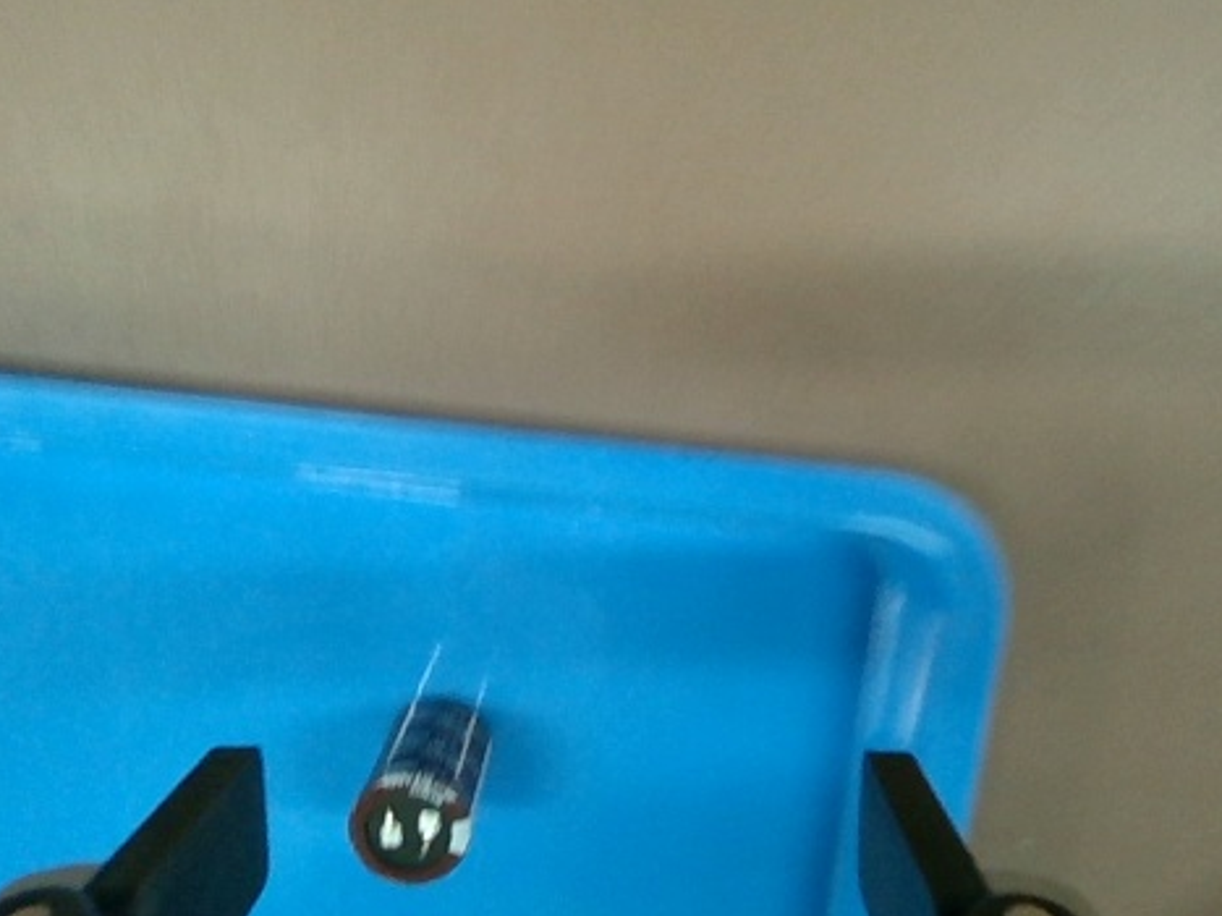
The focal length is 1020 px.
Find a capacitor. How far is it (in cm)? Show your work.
Location: (427, 786)
Opposite edges: (378, 765), (474, 813)
Apparent span = sqrt((474 - 378)^2 + (813 - 765)^2) = 107 px
Physical span: about 2.7 cm
Depth = focal length * physical span / apparent span = 1020 * 2.7 / 107 = 25.7 cm
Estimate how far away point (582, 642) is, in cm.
29.3
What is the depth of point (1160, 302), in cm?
28.0
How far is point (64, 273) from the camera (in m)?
0.273
